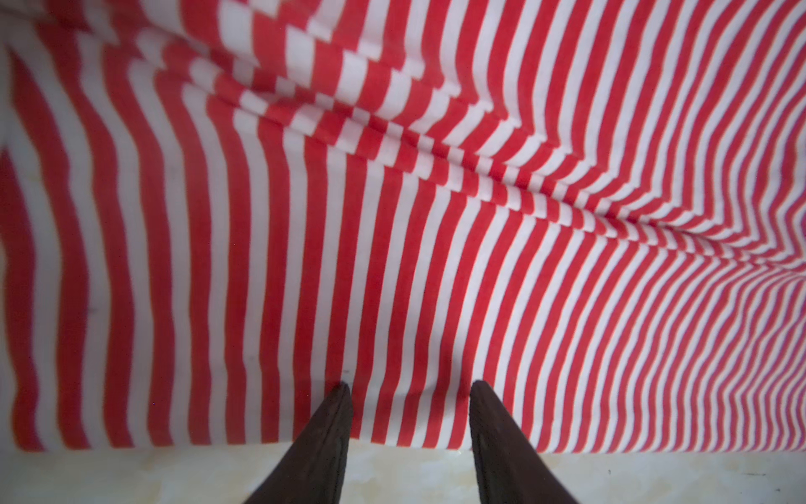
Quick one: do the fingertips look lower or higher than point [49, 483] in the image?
higher
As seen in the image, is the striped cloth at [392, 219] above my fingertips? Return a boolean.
true
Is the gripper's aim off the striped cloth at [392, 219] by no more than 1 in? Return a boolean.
false
